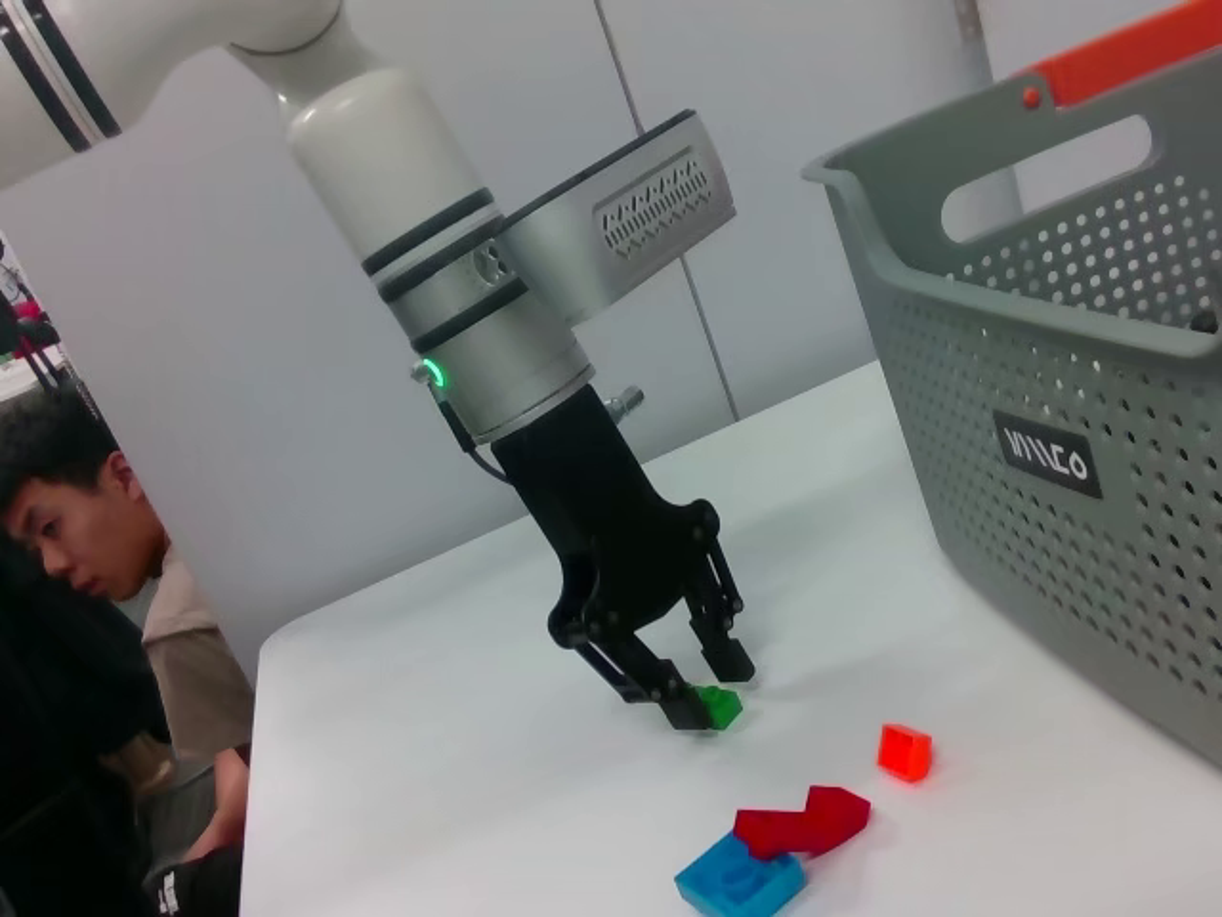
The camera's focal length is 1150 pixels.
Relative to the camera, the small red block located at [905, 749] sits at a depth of 43 cm.
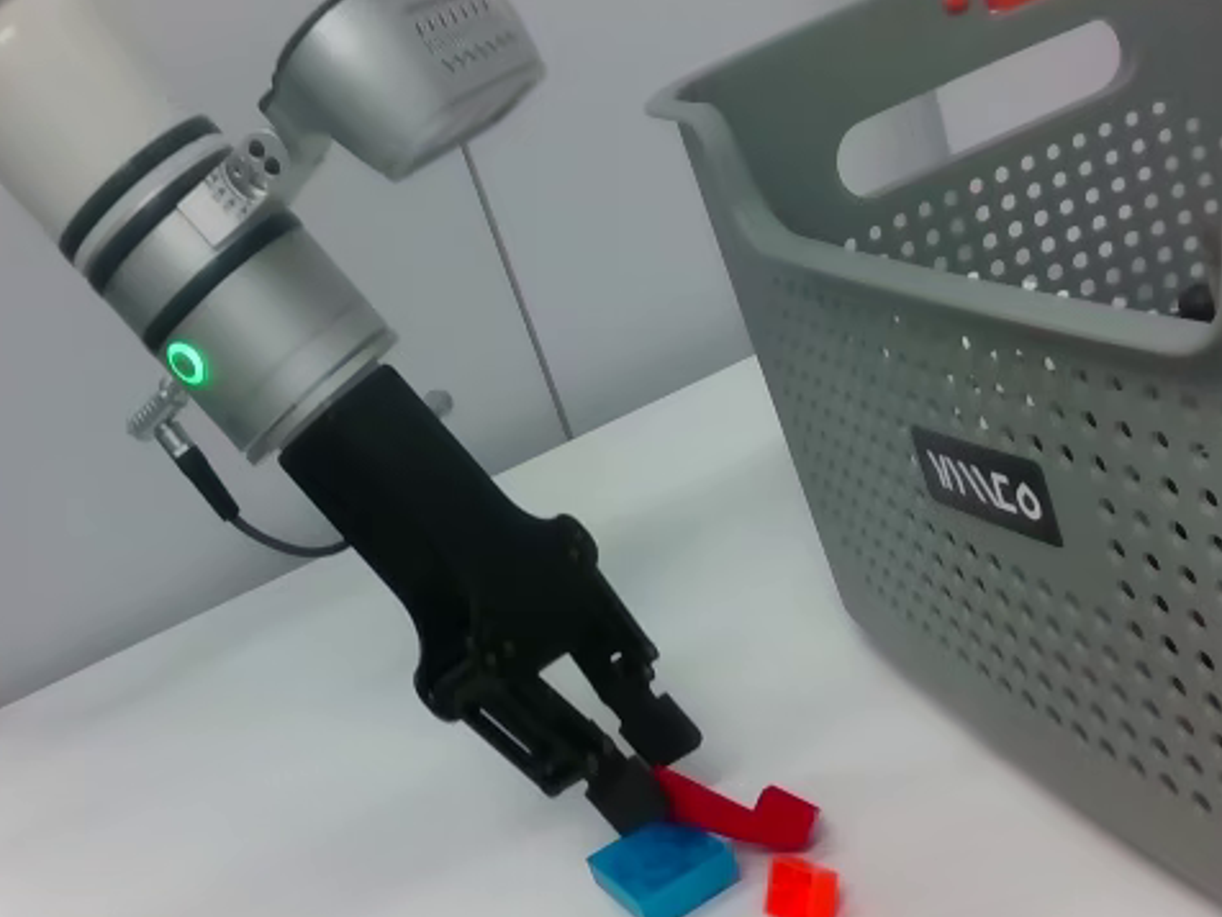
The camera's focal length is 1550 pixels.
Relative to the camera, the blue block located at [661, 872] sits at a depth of 45 cm.
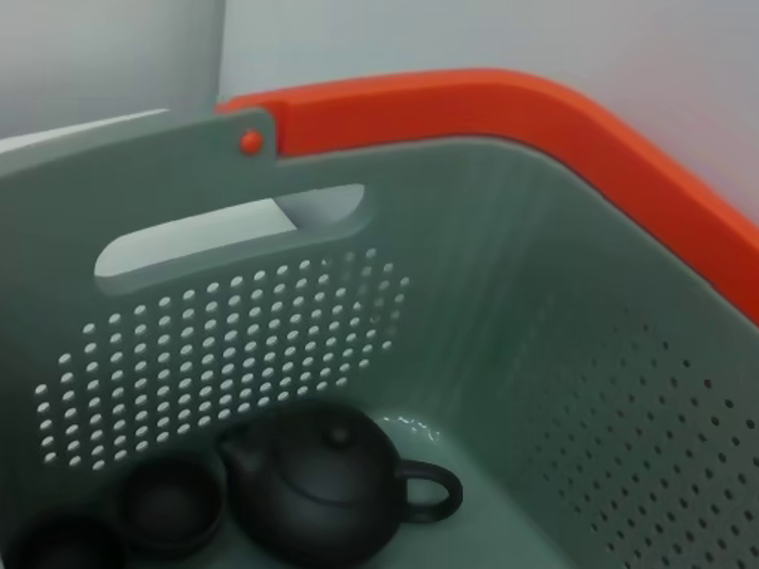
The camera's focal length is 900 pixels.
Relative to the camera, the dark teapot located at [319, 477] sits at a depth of 36 cm.
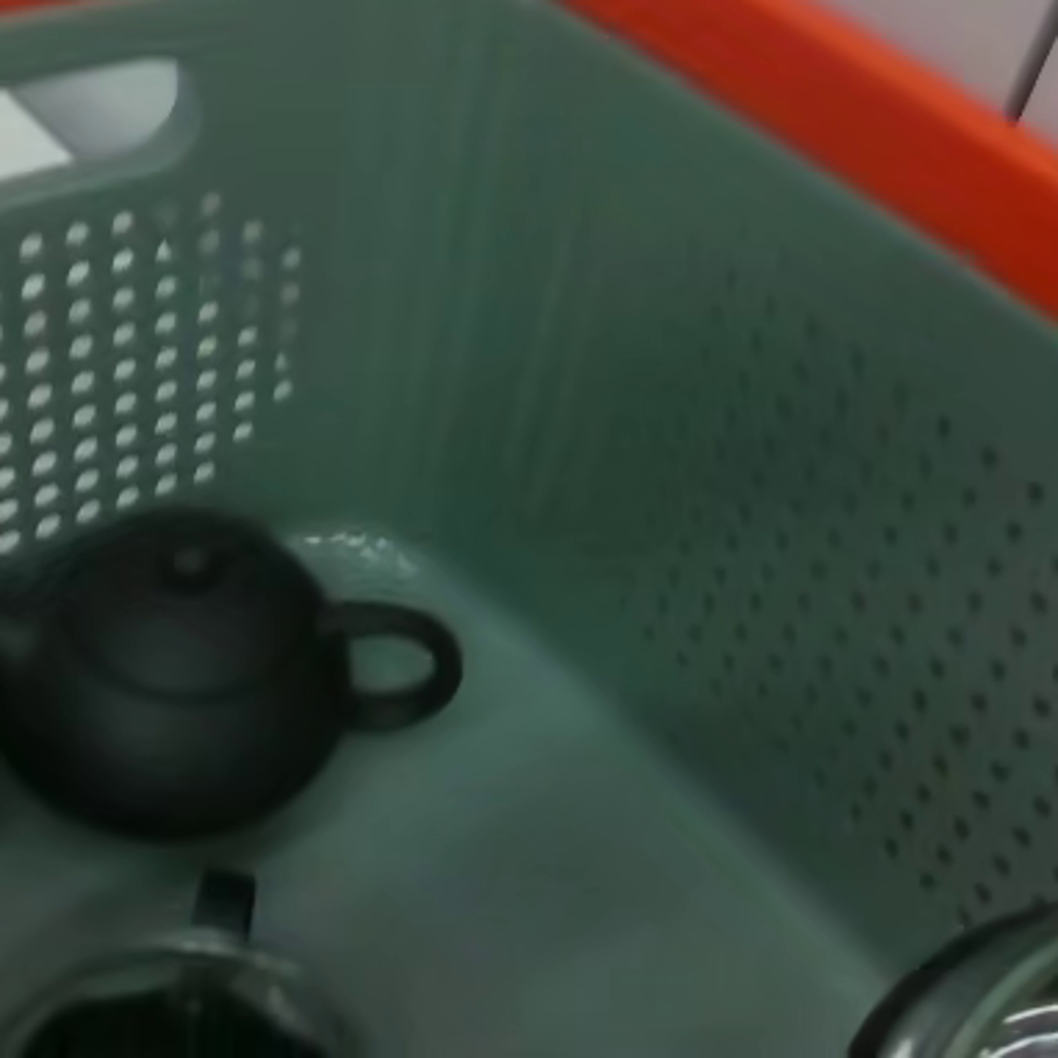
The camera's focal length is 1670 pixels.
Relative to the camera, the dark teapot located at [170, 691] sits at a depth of 33 cm.
